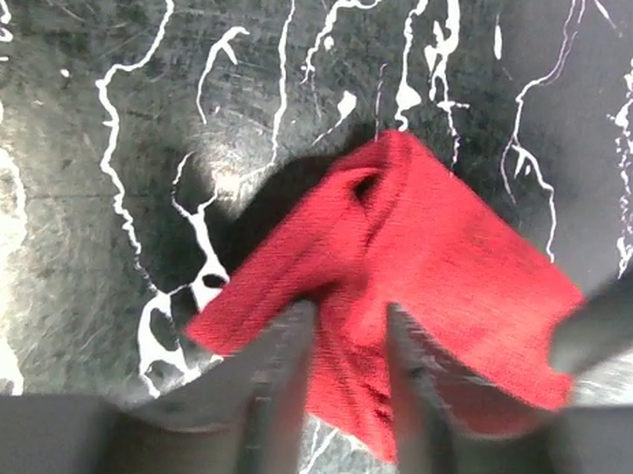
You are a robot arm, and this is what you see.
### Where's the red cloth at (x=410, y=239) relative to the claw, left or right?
Right

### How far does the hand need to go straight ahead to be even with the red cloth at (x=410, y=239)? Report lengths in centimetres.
2.5 centimetres

